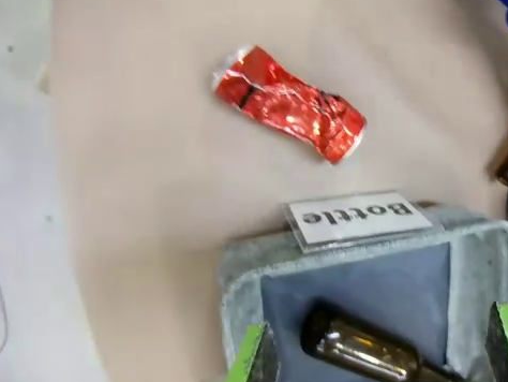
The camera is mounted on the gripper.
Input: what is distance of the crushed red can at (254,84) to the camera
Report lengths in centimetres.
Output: 29.4
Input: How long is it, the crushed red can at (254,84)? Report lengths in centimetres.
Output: 12.5
